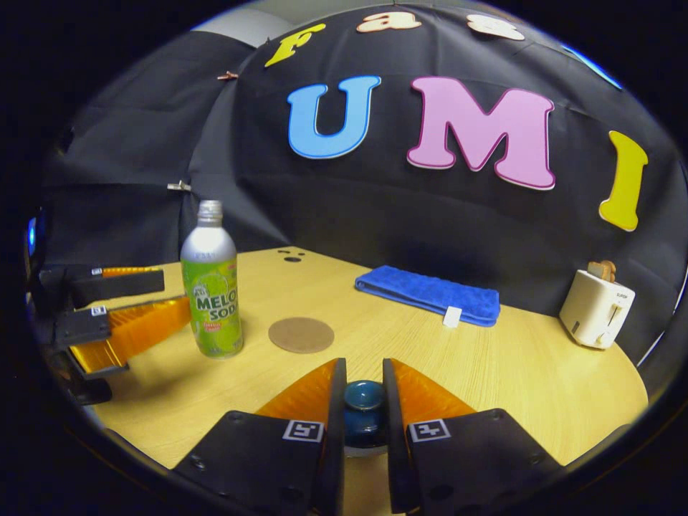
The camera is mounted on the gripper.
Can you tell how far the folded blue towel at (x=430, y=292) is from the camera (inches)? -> Around 21.2 inches.
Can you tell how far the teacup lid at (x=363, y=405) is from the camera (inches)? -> Around 3.6 inches.
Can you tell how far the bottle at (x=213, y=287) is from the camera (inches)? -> Around 8.1 inches.
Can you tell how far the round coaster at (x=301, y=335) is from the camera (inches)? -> Around 12.8 inches.
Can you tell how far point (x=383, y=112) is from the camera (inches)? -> Around 22.0 inches.
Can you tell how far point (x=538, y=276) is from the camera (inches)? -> Around 17.9 inches.
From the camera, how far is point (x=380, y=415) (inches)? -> Around 3.4 inches.
